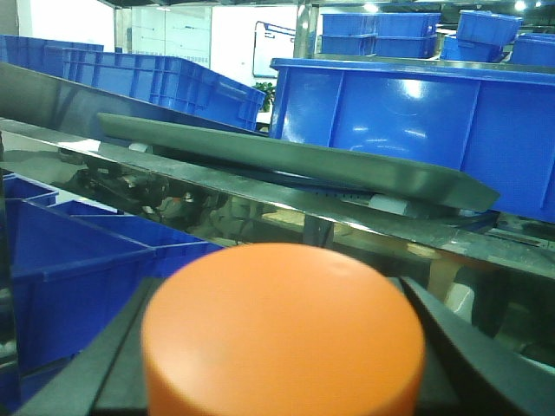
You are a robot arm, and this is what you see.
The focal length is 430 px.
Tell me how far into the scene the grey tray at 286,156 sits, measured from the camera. 307 mm
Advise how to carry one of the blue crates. Hold both sides, keep it level
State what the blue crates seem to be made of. The blue crates seem to be made of plastic.
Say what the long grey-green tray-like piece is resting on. A shiny metal shelf
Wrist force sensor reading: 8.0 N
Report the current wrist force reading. The wrist force sensor reads 8.0 N.
